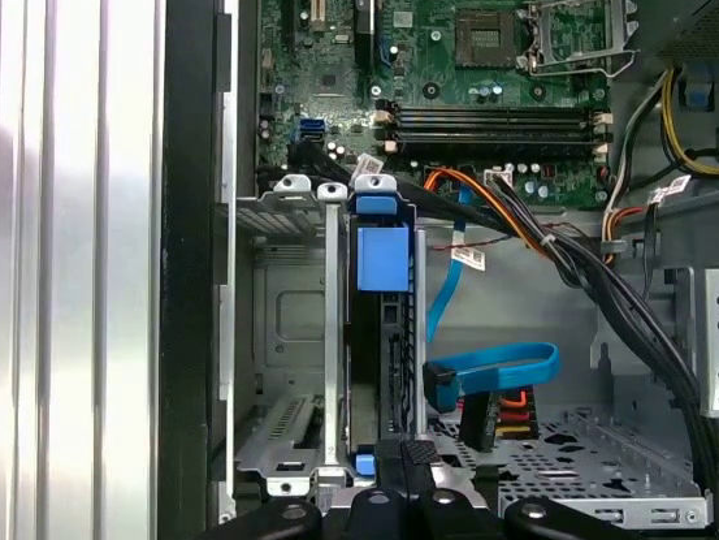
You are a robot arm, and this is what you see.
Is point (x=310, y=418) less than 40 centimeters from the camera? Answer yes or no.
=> yes
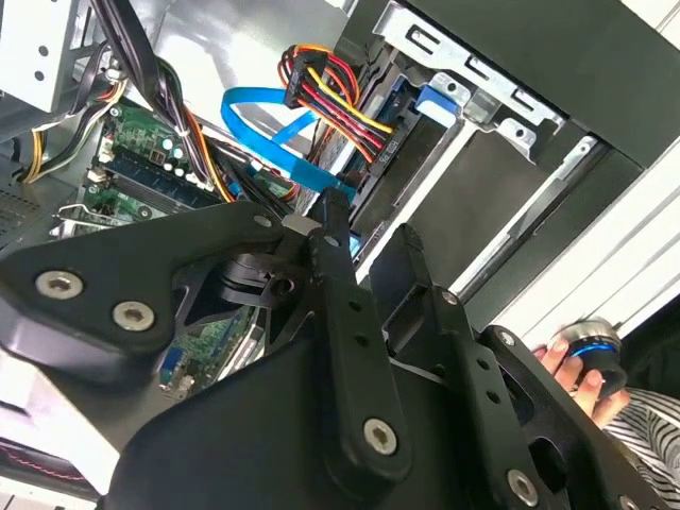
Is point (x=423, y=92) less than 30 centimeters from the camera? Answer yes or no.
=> yes
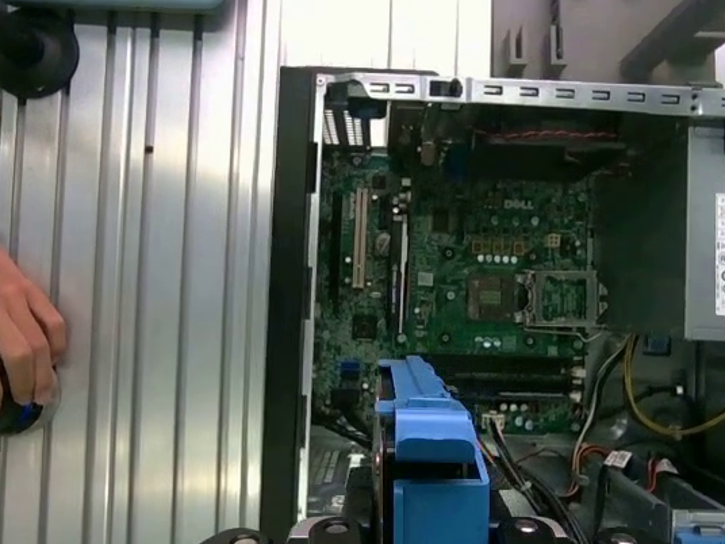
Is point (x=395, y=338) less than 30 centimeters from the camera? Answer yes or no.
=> no
